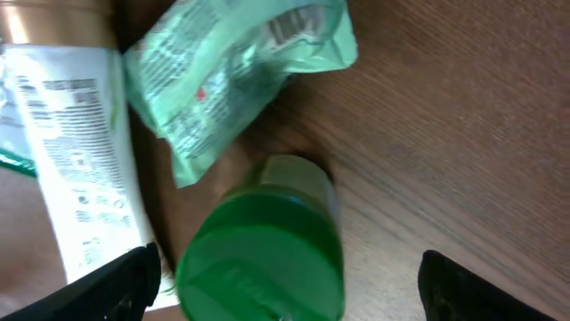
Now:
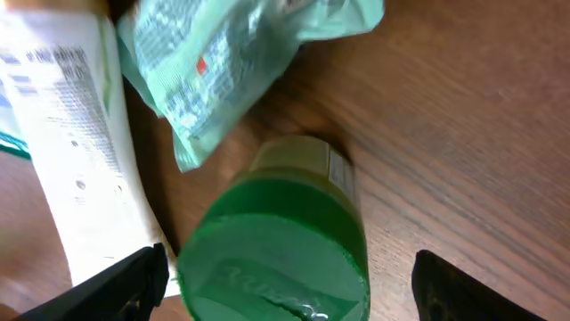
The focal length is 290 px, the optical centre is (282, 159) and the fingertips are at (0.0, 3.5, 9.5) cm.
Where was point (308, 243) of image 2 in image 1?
[294, 251]
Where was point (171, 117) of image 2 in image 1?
[170, 138]
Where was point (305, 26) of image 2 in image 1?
[292, 61]
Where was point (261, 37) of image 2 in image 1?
[254, 70]
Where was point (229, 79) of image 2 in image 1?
[225, 106]
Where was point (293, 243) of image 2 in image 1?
[280, 248]
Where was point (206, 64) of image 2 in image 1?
[205, 93]
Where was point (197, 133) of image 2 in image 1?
[194, 152]
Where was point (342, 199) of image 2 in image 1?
[323, 210]
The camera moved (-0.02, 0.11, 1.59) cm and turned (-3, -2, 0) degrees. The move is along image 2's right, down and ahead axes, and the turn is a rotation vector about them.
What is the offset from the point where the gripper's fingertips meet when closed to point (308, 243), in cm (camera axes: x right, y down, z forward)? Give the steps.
In image 1: (294, 251)
Lens distortion: small
Corrected for the turn = (294, 251) rotated by (3, 2, 0) degrees = (304, 235)
Disparity in y = 235 − 243 = -8 px, too small to triangulate
Estimated depth ≈ 8.3 cm
Right of the camera = (x − centre x) × depth / focal length = (308 − 282) × 8.3 / 290 = 0.7 cm
Down from the camera = (y − centre y) × depth / focal length = (243 − 159) × 8.3 / 290 = 2.4 cm
Offset = (right, down, depth) − fingertips = (0.7, 2.4, 8.3) − (0.0, 3.5, 9.5) = (0.7, -1.1, -1.2) cm
Between the fingers? maybe
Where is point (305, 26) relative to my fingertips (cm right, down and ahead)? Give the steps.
In image 1: (292, 61)
Lens distortion: small
Corrected for the turn = (292, 61) rotated by (3, 2, 0) degrees = (302, 44)
Disparity in y = 44 − 26 = 18 px
Pixels from centre = 44 − 159 = -115 px
Depth = (focal length × move down − pixels from centre × move ahead) / disparity = (290 × 0.11 − (-115) × 1.59) / 18 = (31.9 − (-182.85)) / 18 = 214.75 / 18 = 11.9 cm
Right of the camera = (x − centre x) × depth / focal length = (305 − 282) × 11.9 / 290 = 0.9 cm
Down from the camera = (y − centre y) × depth / focal length = (26 − 159) × 11.9 / 290 = -5.5 cm
Offset = (right, down, depth) − fingertips = (0.9, -5.5, 11.9) − (0.0, 3.5, 9.5) = (0.9, -9.0, 2.4) cm
Between the fingers? no
